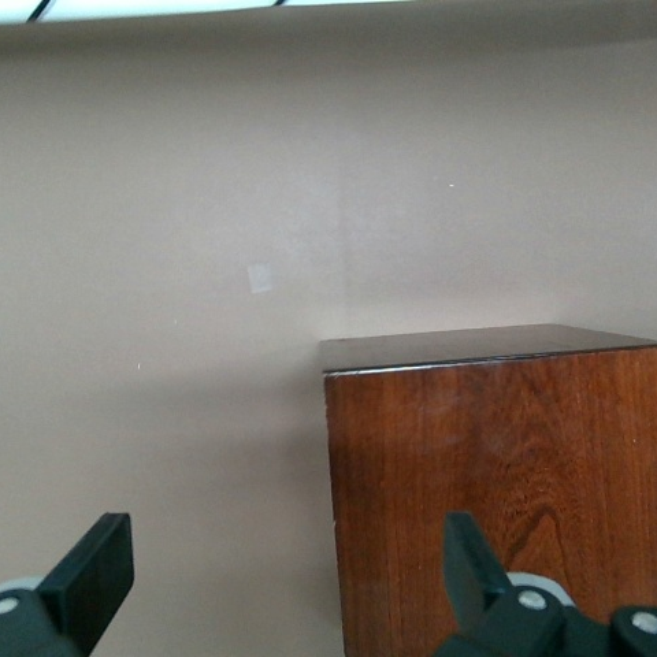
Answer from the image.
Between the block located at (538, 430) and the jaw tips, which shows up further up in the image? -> The block located at (538, 430).
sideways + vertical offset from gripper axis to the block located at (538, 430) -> Right: 169 millimeters, then down: 26 millimeters.
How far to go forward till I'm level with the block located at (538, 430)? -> 217 millimeters.
